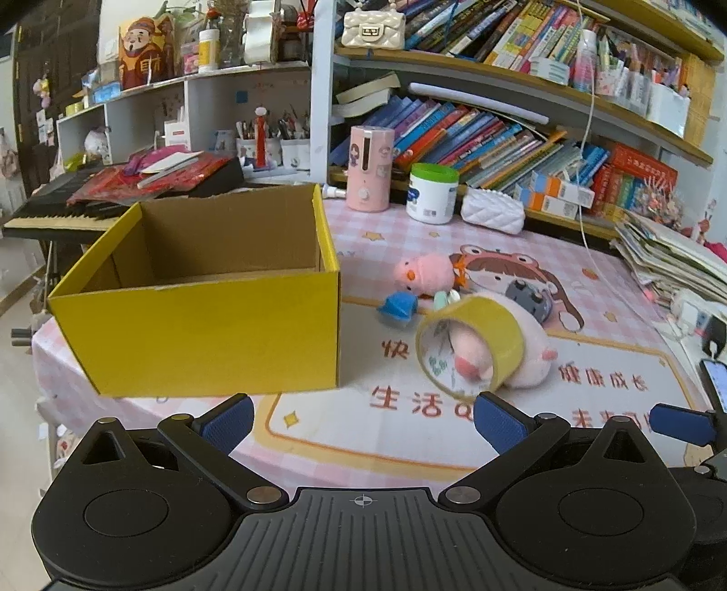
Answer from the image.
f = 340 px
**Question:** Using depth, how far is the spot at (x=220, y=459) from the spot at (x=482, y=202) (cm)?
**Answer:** It comes to 64.3 cm.

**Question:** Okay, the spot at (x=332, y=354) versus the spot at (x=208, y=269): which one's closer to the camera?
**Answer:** That would be the spot at (x=332, y=354).

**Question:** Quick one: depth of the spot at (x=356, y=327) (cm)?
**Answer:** Around 36.8 cm.

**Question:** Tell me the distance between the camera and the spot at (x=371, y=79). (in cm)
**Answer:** Maybe 67.0 cm.

